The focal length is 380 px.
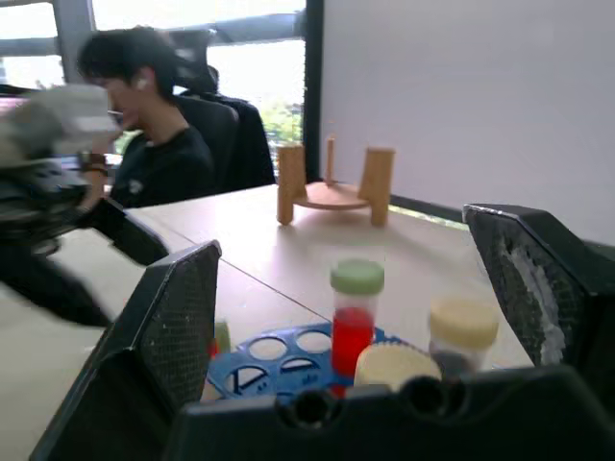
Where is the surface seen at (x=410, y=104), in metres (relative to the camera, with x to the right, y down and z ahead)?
(0.229, -0.271, 0.807)

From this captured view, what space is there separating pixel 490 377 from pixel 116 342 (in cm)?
5.5

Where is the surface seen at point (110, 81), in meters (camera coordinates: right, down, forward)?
(-0.446, -0.344, 0.861)

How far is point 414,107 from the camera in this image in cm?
80.2

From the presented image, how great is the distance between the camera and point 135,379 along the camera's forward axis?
0.06 meters

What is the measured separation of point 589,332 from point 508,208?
0.110 ft

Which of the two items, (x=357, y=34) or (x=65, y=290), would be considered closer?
(x=65, y=290)

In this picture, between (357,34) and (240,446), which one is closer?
(240,446)

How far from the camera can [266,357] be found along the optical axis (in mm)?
279

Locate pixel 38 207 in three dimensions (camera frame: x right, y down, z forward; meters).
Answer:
(-0.147, -0.013, 0.207)

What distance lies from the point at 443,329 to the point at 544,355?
12.8cm

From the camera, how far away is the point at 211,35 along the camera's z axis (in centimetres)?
100.1

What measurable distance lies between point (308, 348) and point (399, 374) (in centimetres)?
15.0

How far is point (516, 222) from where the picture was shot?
0.07 m

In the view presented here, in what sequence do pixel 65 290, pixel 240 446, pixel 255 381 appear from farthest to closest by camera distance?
pixel 255 381
pixel 65 290
pixel 240 446

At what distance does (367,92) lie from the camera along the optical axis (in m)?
0.88

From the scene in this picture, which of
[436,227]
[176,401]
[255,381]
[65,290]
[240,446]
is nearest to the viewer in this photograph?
[240,446]

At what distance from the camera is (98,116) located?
0.22 metres

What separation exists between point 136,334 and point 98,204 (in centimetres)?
24.5

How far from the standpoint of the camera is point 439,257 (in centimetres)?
56.1

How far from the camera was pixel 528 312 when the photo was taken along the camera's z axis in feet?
0.24

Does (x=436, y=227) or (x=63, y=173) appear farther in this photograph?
(x=436, y=227)

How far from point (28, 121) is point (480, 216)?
226 millimetres
